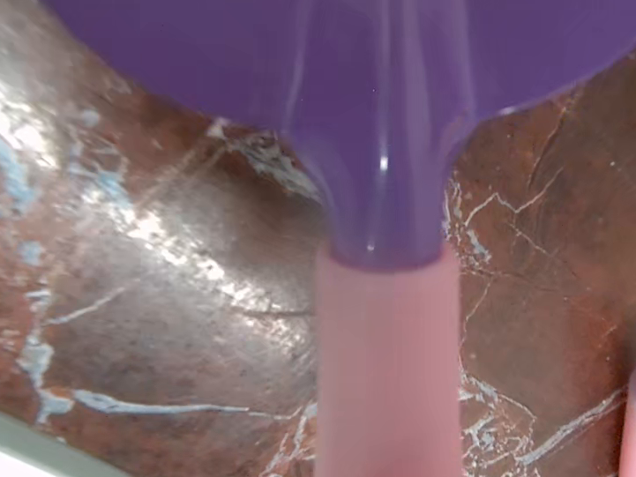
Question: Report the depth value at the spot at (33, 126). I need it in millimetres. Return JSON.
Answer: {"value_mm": 129}

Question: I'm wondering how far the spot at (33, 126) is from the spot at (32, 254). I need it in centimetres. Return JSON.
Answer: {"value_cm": 2.8}

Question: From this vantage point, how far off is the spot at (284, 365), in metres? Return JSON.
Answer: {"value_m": 0.172}

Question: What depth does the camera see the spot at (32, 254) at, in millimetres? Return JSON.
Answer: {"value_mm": 142}

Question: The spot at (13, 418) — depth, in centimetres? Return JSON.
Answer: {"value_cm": 15.9}

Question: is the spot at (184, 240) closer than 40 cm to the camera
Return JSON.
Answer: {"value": true}

